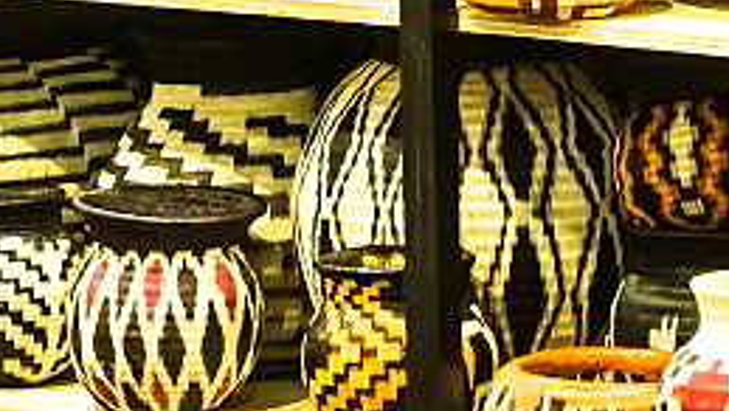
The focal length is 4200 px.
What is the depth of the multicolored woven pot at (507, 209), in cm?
325.0
